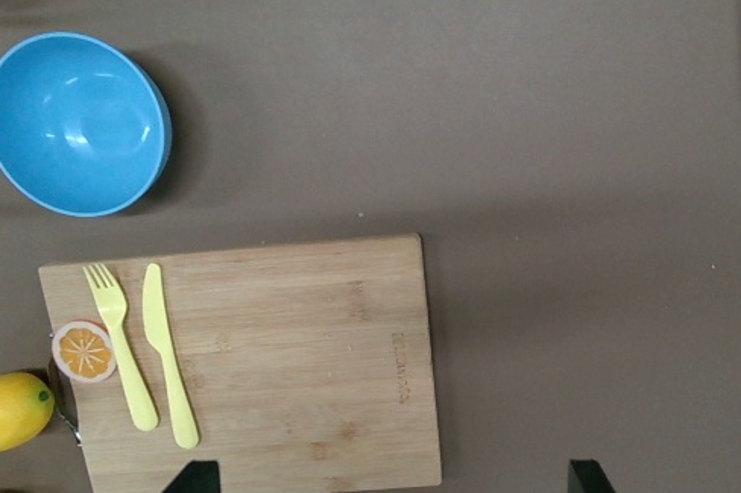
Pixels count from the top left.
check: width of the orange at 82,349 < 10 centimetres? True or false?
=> true
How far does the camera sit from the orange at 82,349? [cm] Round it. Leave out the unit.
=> 51
